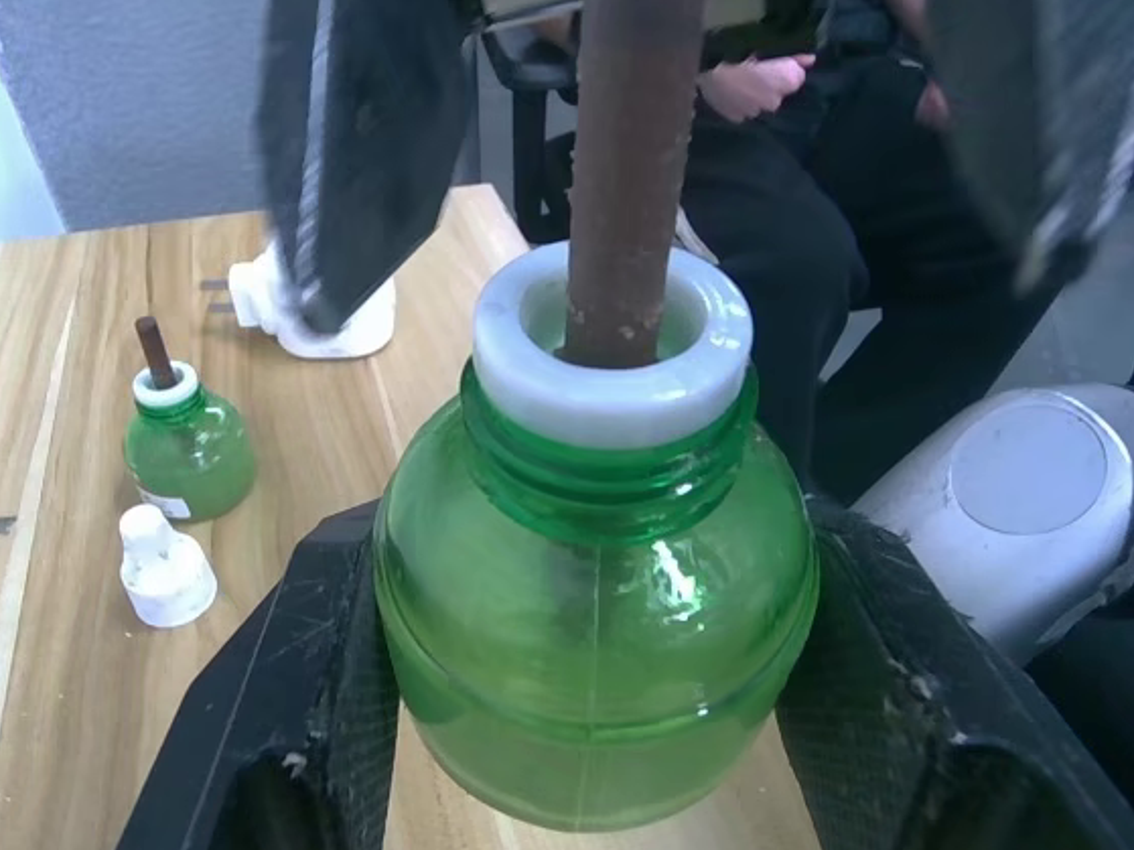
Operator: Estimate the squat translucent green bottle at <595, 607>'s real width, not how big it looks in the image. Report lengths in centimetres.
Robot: 4.0 cm, roughly.
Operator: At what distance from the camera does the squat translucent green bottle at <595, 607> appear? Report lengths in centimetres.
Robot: 6.3 cm, roughly.
